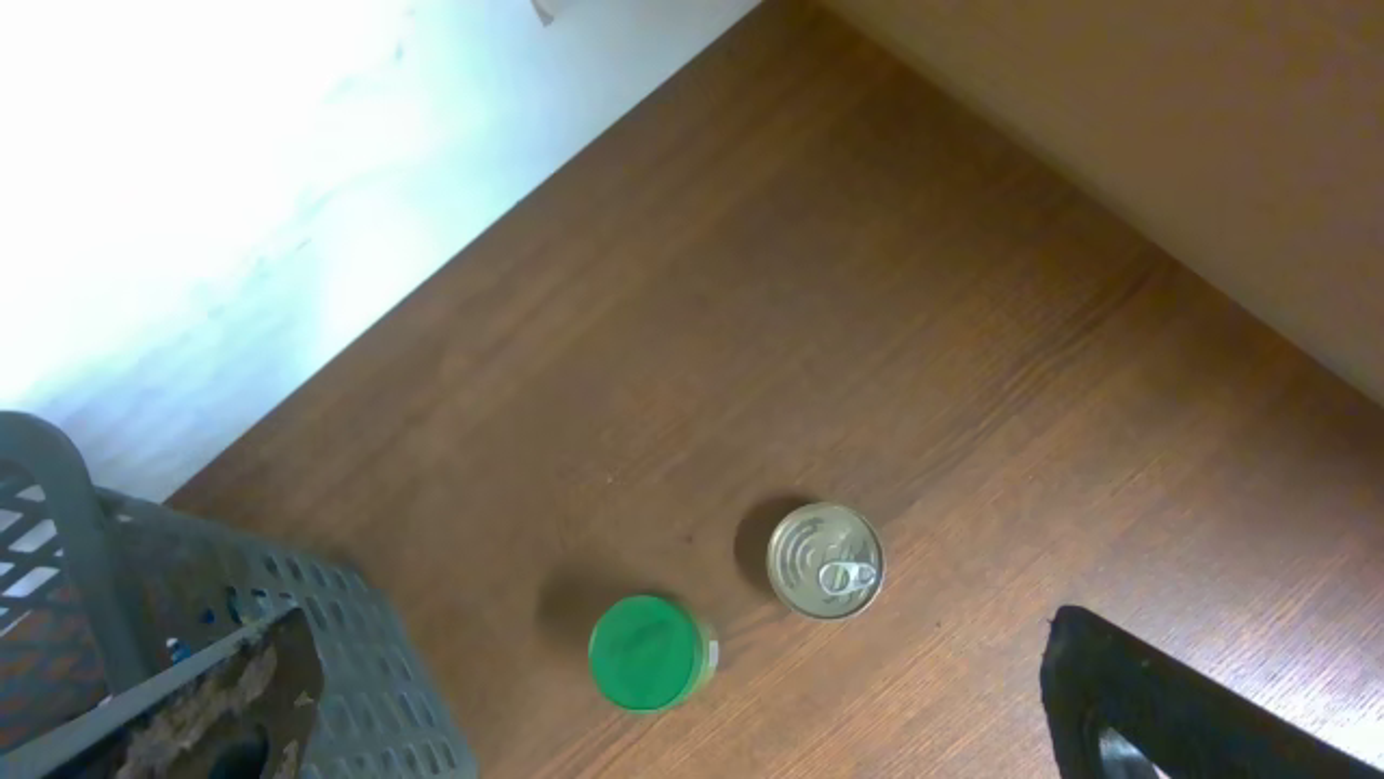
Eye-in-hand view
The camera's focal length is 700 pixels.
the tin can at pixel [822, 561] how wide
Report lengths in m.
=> Maybe 0.074 m.
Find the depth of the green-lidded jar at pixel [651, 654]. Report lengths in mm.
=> It's roughly 412 mm from the lens.
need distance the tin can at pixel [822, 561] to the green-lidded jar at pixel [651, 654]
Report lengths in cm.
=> About 12.6 cm apart.
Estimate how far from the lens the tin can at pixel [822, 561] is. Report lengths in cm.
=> That's 45.7 cm.
